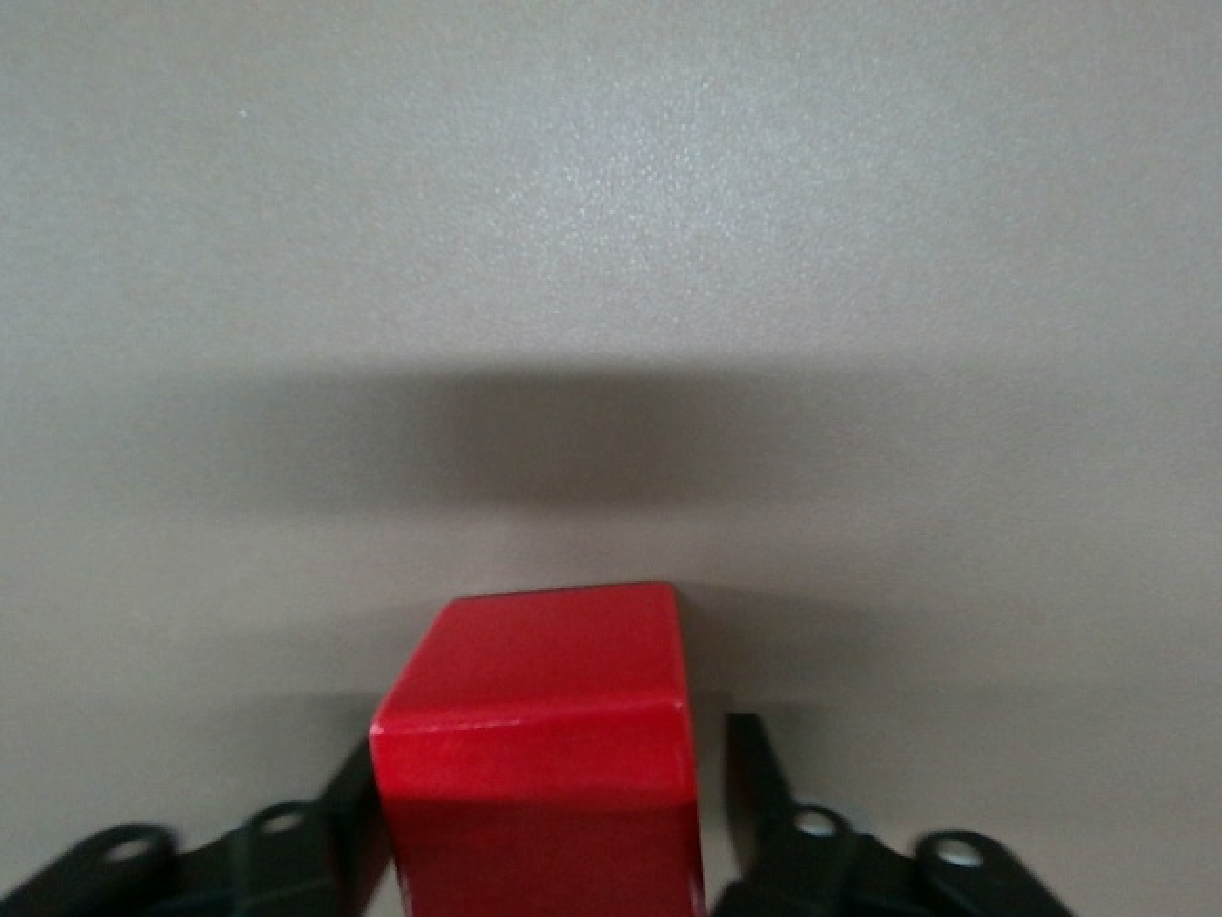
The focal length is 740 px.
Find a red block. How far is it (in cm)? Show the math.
Position in the image: (531, 730)
Opposite edges: (377, 772), (691, 748)
Size in the image = sqrt((691 - 377)**2 + (772 - 748)**2) = 315 px
Physical size ~ 4.8 cm
Distance = focal length * physical size / size in the image = 740 * 4.8 / 315 = 11.3 cm
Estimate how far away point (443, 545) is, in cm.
15.6
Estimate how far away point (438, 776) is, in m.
0.11
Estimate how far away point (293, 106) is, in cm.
13.9
